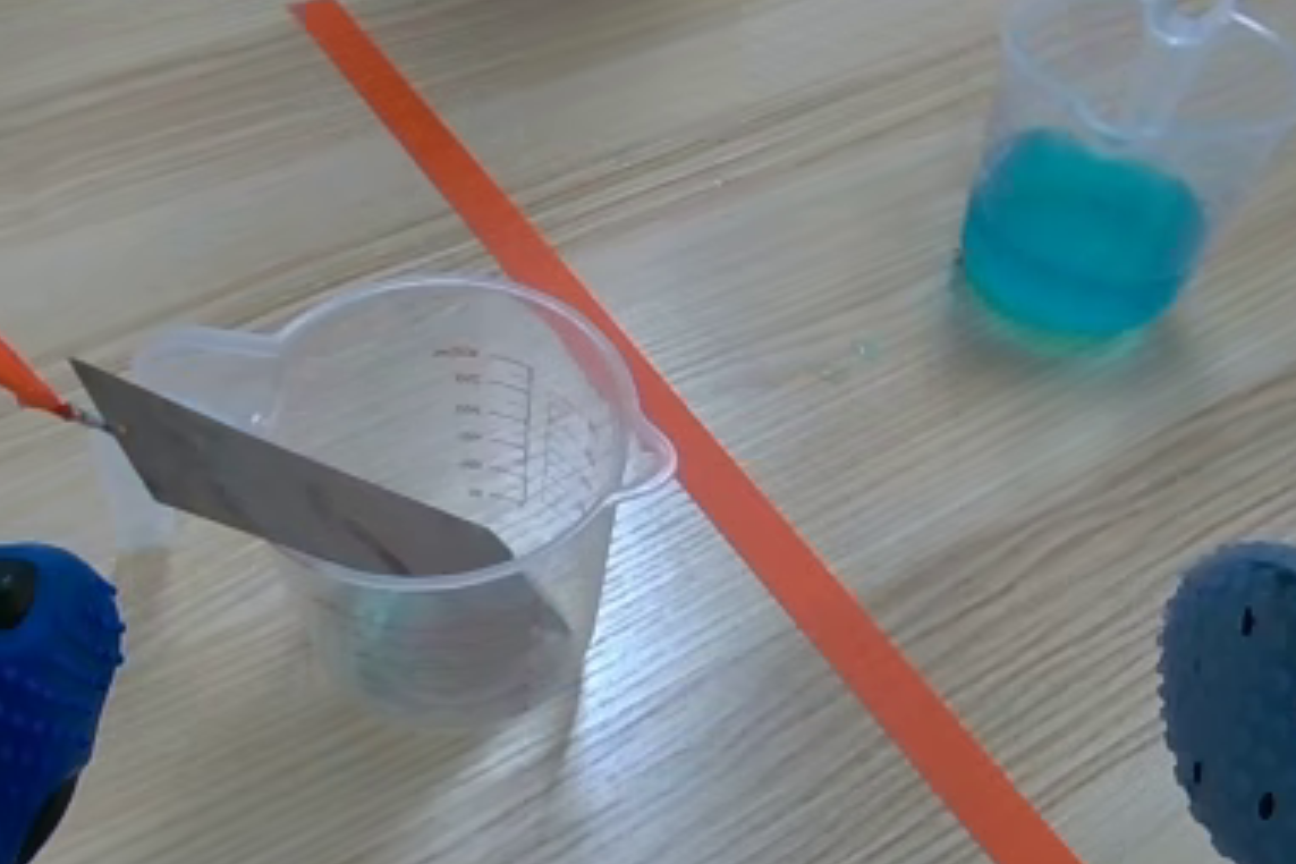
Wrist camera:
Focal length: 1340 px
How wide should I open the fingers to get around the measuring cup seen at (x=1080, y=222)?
About 0.085 metres.
